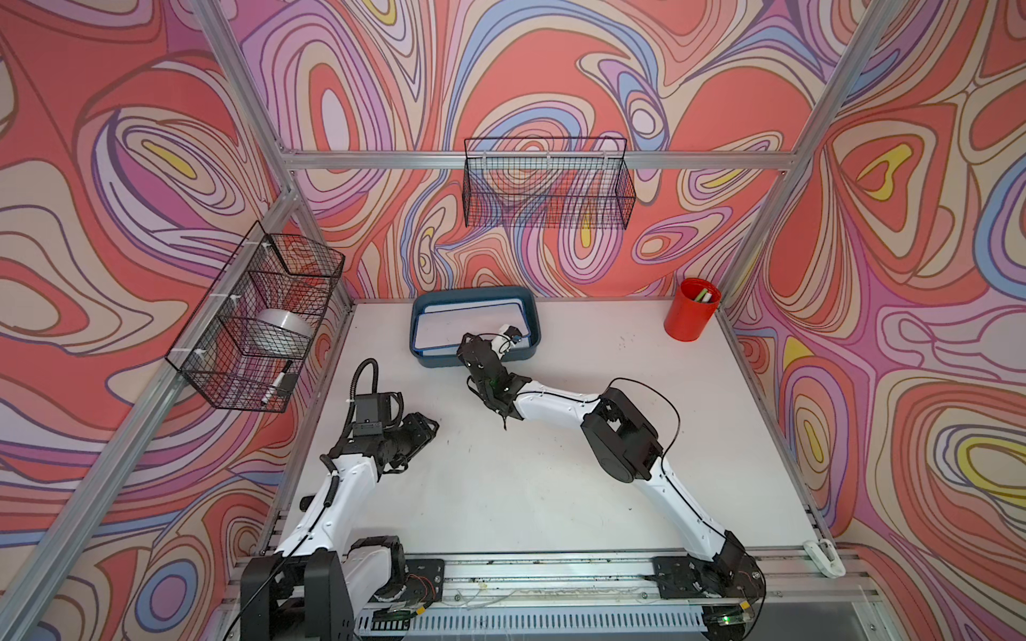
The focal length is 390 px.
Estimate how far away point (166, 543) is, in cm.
62.1
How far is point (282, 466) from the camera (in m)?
0.94
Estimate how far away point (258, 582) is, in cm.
39.8
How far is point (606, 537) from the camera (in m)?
0.82
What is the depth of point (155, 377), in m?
0.60
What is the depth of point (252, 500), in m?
0.83
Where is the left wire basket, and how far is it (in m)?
(249, 335), 0.716 m
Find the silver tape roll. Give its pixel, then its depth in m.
(293, 330), 0.710 m
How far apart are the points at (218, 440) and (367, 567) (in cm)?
40.7
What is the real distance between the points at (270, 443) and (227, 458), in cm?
13.5
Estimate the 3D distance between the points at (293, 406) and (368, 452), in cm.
51.9
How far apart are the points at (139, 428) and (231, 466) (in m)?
0.26
